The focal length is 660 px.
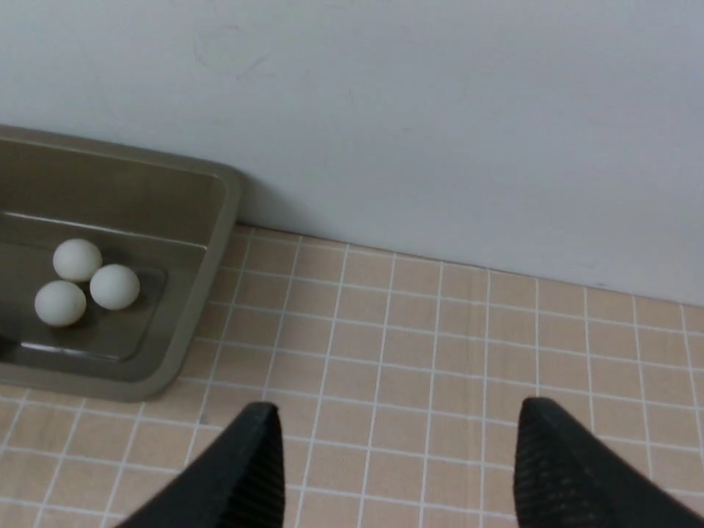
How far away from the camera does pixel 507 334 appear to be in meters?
0.62

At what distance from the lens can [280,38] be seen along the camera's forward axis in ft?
1.56

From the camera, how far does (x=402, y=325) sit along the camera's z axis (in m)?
0.61

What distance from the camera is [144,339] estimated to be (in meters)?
0.59

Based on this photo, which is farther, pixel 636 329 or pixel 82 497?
pixel 636 329

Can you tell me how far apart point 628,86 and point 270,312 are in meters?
0.35

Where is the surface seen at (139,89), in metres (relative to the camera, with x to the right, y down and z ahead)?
(-0.169, -0.140, 0.544)

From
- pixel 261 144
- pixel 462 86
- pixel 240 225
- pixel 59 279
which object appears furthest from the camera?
pixel 240 225

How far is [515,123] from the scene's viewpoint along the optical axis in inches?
19.66

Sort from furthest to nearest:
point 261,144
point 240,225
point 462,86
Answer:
point 240,225
point 261,144
point 462,86

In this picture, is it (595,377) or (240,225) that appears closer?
(595,377)

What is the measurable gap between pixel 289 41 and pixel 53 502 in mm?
385

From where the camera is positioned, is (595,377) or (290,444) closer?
(290,444)

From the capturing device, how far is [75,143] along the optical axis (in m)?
0.59

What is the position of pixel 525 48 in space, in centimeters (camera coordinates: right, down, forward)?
(11.5, -14.3, 44.2)

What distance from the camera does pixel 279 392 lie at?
1.877 feet

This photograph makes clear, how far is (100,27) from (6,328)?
27.2 cm

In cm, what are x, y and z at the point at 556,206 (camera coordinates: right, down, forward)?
(17.6, -5.0, 56.8)

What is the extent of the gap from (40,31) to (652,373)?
58.5cm

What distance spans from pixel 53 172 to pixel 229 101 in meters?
0.19

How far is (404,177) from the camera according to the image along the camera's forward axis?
1.878 ft

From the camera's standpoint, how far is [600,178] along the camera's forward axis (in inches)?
20.92

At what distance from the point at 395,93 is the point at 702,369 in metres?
0.39
